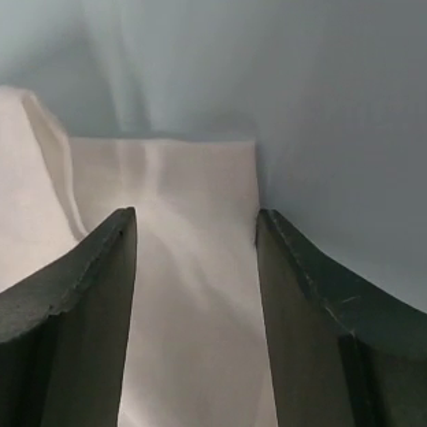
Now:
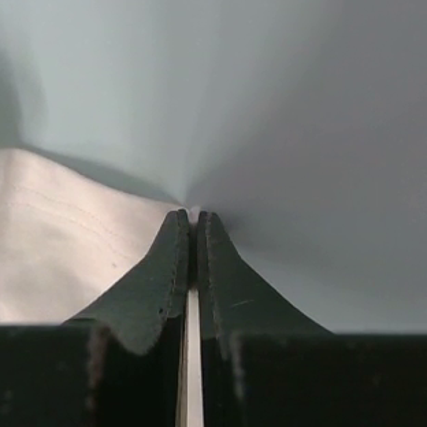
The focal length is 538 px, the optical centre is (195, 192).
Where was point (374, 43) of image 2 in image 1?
out of view
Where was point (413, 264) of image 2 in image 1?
out of view
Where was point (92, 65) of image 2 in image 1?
out of view
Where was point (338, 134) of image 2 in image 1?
out of view
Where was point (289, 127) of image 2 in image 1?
out of view
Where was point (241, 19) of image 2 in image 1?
out of view
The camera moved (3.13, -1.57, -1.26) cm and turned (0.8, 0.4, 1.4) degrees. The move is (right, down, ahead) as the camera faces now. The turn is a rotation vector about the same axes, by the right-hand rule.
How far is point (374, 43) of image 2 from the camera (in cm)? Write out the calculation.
Same point in image 1: out of view, so can't triangulate
Depth by eye ≈ 10.9 cm
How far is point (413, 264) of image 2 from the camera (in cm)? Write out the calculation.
Same point in image 1: out of view, so can't triangulate
Depth by eye ≈ 12.0 cm
